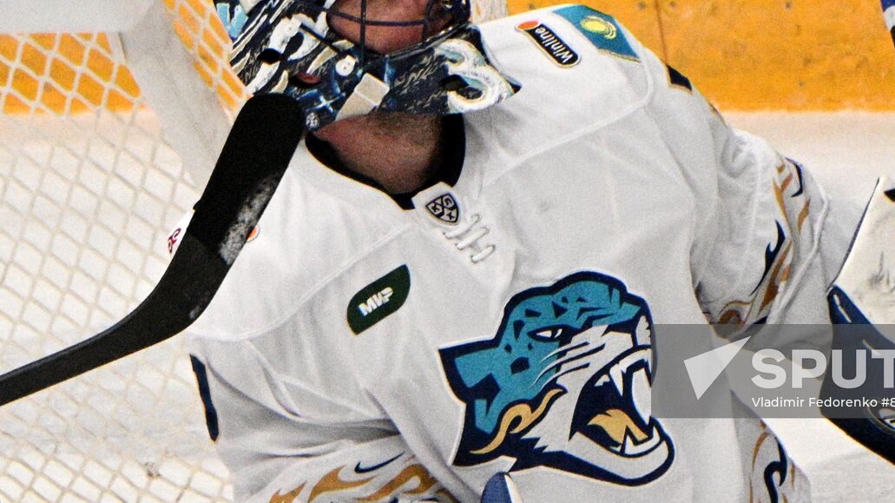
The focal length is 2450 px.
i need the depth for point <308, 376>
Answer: About 2.44 m
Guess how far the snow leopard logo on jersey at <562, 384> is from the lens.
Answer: About 2.53 m
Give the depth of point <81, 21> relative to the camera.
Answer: About 3.10 m
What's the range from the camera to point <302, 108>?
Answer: About 2.43 m
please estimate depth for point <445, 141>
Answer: About 2.52 m
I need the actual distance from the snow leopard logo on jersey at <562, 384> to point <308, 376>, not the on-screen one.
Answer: About 0.27 m
